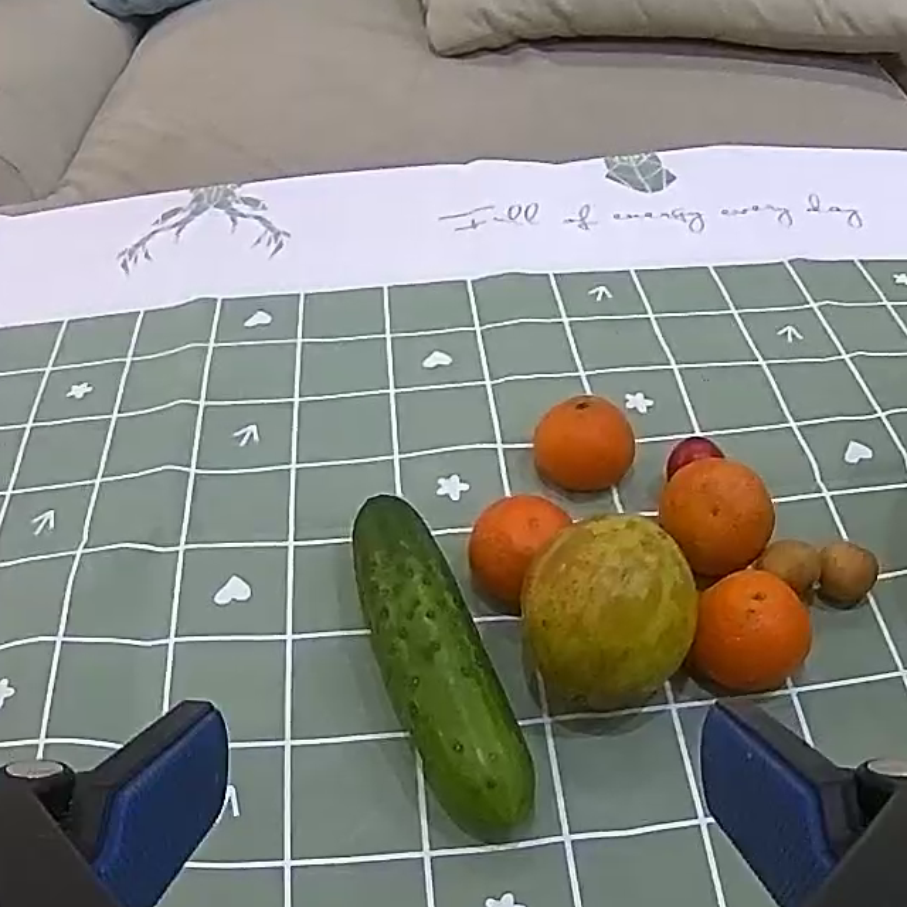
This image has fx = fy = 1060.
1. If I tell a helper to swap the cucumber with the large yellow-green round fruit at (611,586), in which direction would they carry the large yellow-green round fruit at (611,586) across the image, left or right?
left
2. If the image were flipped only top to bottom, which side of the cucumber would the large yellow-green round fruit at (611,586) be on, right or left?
right
